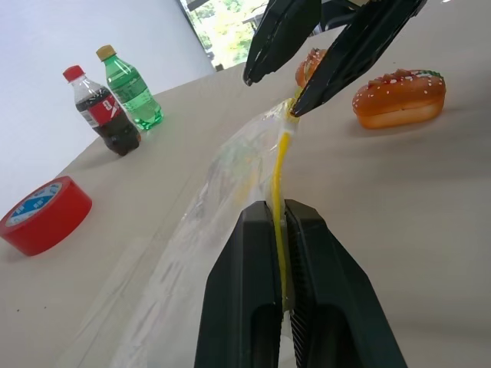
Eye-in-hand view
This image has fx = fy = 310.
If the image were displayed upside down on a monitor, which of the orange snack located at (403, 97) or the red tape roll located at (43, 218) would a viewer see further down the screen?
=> the orange snack
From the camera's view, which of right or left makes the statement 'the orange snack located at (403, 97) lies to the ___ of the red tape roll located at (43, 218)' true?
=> right
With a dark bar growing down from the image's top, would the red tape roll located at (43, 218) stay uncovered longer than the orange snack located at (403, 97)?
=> yes
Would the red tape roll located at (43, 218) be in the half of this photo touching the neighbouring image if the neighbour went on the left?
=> yes
